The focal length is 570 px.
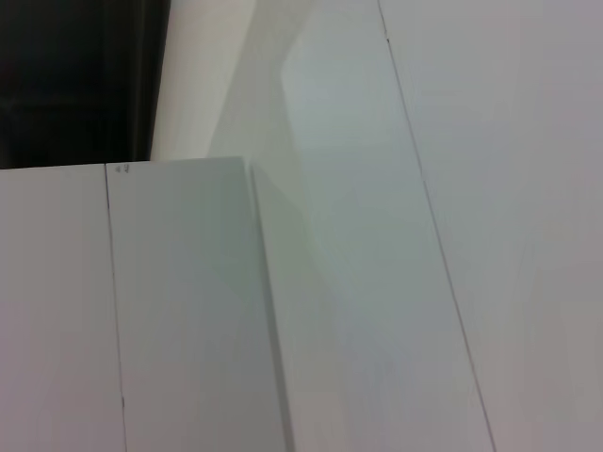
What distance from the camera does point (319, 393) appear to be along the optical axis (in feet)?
3.32

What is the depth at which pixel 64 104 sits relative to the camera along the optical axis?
4221mm

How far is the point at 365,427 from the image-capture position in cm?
84.1

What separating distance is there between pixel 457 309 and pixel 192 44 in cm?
188.7

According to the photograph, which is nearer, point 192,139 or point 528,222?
point 528,222

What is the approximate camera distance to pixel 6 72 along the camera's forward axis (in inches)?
153.46

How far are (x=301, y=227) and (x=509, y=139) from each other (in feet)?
1.96

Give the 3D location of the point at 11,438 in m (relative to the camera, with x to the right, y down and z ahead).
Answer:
(-0.599, 0.427, 1.164)

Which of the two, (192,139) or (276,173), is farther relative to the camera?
(192,139)

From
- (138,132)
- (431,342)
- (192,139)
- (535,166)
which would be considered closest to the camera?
(535,166)

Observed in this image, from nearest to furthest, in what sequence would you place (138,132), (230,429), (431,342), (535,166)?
1. (535,166)
2. (431,342)
3. (230,429)
4. (138,132)

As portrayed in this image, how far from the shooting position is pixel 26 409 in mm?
1185

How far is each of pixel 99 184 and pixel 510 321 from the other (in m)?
1.15

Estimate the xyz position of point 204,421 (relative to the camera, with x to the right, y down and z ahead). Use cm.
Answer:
(-21.7, 40.8, 121.0)

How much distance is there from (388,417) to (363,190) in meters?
0.31

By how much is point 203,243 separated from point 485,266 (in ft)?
3.03

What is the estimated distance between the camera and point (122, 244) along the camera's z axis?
1357mm

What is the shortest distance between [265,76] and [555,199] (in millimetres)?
919

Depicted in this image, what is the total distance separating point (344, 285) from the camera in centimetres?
88.6

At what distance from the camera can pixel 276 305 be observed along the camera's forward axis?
1.26 metres

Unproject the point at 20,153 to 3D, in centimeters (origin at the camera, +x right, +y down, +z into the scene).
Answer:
(-225.6, -58.8, 452.3)

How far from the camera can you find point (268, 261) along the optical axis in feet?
4.29

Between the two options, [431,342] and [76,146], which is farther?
[76,146]
